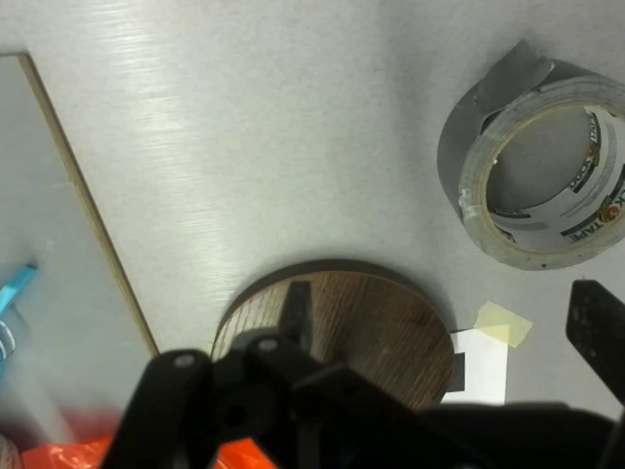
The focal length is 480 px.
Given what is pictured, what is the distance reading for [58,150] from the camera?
0.884ft

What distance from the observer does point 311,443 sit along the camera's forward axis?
98mm

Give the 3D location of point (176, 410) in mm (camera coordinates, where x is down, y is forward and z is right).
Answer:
(34, 95, -26)

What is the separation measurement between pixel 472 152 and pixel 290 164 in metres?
0.105

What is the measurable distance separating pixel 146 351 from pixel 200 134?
0.163 meters

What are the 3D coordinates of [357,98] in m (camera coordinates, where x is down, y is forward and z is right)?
(-0.073, 0.256, 0.024)

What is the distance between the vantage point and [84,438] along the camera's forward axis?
1.247 feet

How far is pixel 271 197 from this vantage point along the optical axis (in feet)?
0.938

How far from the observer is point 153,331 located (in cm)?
33.6

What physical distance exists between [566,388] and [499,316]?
0.097 metres

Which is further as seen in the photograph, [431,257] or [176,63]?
[431,257]

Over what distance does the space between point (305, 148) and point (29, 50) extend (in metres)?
0.145

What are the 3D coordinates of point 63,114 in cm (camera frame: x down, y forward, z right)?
(-6.4, 26.5, -13.2)

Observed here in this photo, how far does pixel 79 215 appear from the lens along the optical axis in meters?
0.289

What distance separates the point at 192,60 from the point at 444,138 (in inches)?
5.42

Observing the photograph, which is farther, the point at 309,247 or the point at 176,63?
the point at 309,247

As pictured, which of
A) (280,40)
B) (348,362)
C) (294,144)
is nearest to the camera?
(280,40)

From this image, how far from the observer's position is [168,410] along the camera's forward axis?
9.5 cm

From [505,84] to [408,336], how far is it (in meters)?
0.173

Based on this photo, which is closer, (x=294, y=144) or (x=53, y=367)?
(x=294, y=144)

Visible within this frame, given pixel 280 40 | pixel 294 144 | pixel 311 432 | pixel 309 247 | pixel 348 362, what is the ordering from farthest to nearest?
pixel 348 362 → pixel 309 247 → pixel 294 144 → pixel 280 40 → pixel 311 432

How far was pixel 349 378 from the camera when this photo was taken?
3.76 inches

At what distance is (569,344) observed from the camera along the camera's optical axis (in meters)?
0.338
